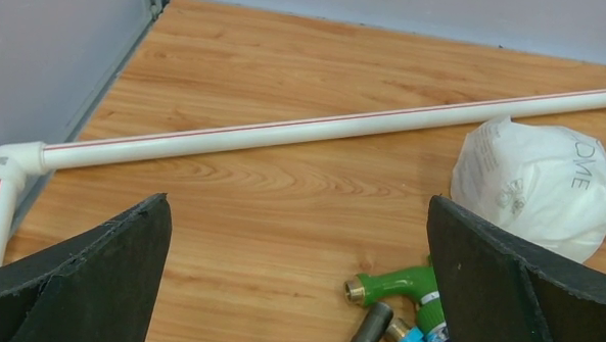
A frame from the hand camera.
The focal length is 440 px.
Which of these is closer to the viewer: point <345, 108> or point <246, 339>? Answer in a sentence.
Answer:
Of point <345, 108> and point <246, 339>, the shallower in depth is point <246, 339>.
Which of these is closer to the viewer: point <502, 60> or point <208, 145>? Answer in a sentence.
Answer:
Of point <502, 60> and point <208, 145>, the shallower in depth is point <208, 145>.
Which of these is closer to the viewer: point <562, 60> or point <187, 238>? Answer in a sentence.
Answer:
Of point <562, 60> and point <187, 238>, the shallower in depth is point <187, 238>.
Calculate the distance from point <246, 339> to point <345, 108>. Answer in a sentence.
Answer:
distance from point <246, 339> to point <345, 108> is roughly 303 millimetres
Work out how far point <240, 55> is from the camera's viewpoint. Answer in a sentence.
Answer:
Point <240, 55> appears at a camera distance of 599 millimetres.
